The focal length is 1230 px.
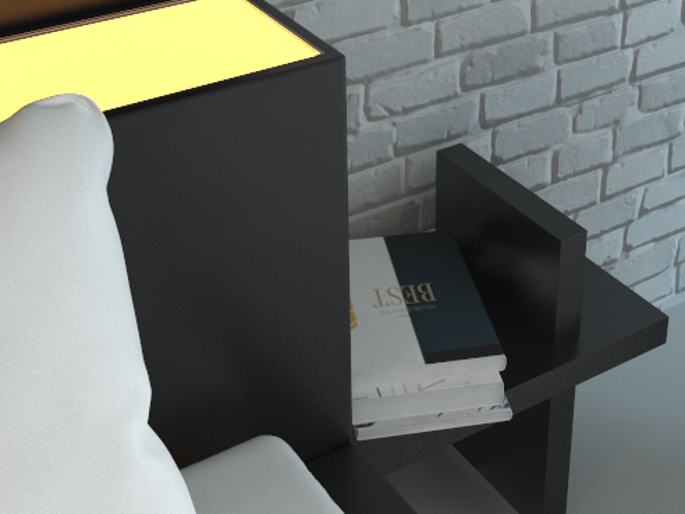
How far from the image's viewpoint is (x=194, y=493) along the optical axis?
1.12 metres

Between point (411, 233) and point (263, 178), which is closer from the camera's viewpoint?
point (263, 178)

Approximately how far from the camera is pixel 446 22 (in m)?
1.51

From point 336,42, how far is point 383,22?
7 centimetres

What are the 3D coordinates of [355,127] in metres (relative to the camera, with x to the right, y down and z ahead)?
(0.02, -0.16, 1.51)

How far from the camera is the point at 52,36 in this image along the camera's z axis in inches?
44.2

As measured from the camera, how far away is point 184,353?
3.75ft

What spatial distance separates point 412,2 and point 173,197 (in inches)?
21.1

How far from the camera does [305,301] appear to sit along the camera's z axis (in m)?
1.19

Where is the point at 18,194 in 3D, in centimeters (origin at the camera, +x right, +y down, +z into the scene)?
(-21, -4, 83)

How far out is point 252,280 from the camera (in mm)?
1145

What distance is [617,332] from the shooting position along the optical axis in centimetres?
150

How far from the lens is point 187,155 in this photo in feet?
3.42

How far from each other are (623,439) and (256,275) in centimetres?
84

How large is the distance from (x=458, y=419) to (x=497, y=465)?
36 cm

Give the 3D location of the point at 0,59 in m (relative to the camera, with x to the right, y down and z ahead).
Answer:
(-0.30, -0.17, 1.08)

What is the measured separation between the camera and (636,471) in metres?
1.75

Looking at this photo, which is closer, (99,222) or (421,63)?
(99,222)

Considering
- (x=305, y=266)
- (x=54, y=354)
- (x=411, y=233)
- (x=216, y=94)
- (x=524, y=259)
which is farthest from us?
(x=411, y=233)

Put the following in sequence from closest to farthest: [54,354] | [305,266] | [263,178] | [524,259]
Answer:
[54,354], [263,178], [305,266], [524,259]

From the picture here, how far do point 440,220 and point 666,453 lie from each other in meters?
0.48

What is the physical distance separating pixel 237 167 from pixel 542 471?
72cm

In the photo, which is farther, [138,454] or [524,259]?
[524,259]
